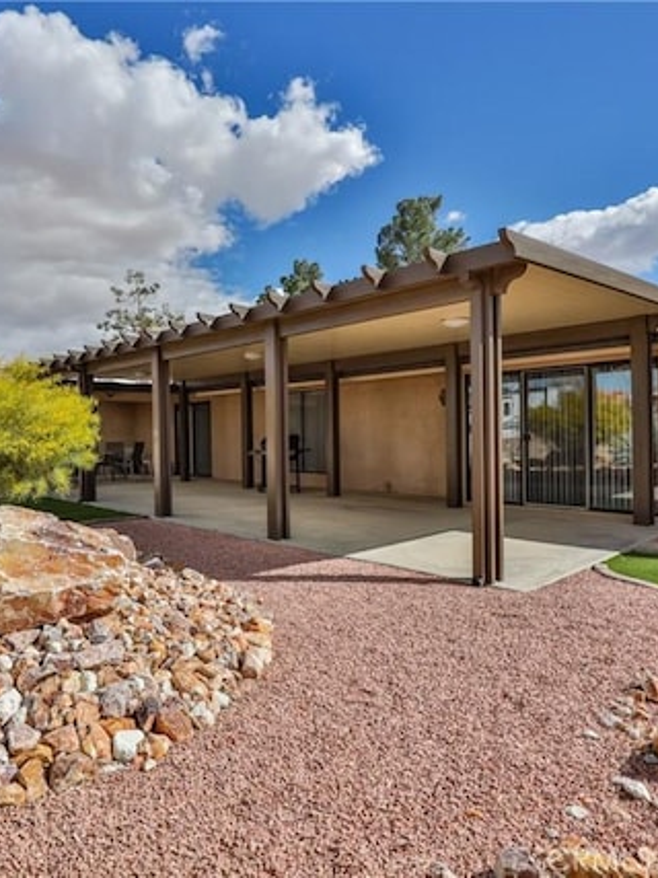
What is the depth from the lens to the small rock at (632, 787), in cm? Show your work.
Opposite edges: (612, 781), (652, 795)
Physical span parallel to the image plane ≈ 18.1 cm
Apparent span = √((652 - 612)² + (795 - 781)²) = 42 px
Focal length ≈ 570 px
Distance = focal length × physical span / apparent span = 570 × 18.1 / 42 = 245.6 cm
